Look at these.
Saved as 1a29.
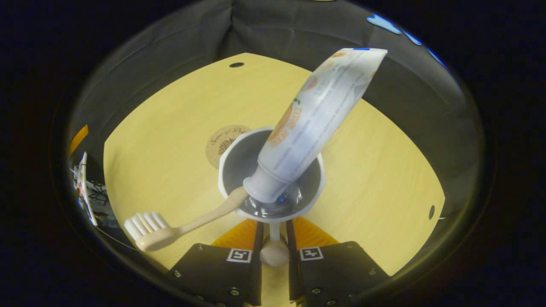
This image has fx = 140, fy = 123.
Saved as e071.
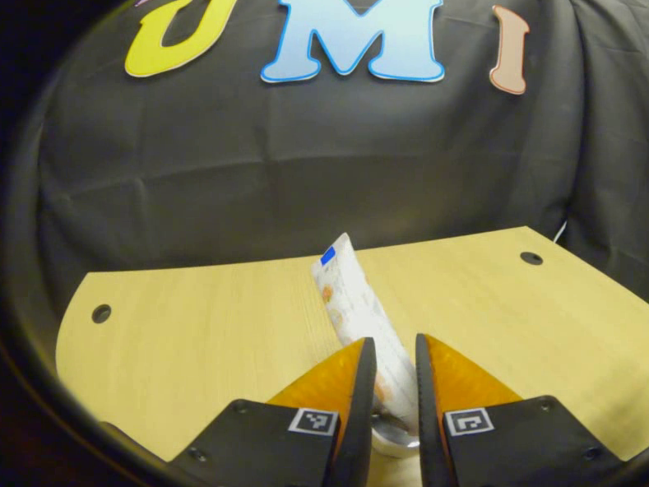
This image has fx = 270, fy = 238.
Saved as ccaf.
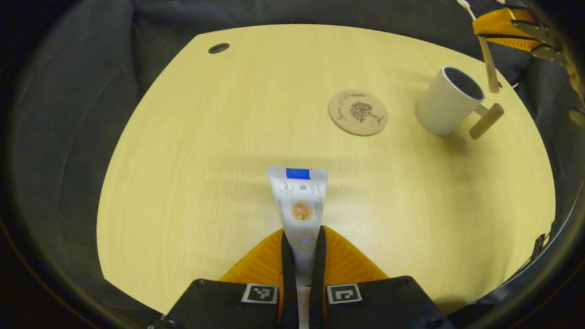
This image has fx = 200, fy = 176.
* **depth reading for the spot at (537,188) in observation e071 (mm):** 673
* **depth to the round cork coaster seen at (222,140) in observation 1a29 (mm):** 237
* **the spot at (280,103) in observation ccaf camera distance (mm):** 305
